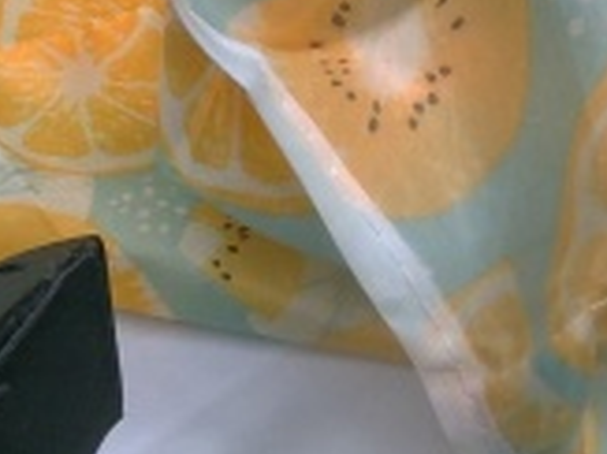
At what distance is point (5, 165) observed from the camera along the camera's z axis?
0.480ft

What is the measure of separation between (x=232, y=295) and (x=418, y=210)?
0.08 meters

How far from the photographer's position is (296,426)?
0.492 feet

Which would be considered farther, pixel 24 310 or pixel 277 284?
pixel 277 284

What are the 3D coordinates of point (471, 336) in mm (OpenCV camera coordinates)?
(16, 11, 77)

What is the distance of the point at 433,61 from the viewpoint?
0.08 m

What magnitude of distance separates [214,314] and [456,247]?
82mm

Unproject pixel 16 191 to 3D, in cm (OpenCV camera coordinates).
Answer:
(-4.9, -0.6, 14.5)

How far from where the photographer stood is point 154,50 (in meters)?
0.17

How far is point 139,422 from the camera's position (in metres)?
0.15

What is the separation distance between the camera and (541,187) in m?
0.08

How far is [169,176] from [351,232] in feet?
0.27

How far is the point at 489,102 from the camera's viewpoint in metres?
0.08

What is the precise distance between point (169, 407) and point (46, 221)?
3.9 cm

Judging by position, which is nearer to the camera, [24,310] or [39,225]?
[24,310]

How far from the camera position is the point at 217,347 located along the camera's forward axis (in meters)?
0.15
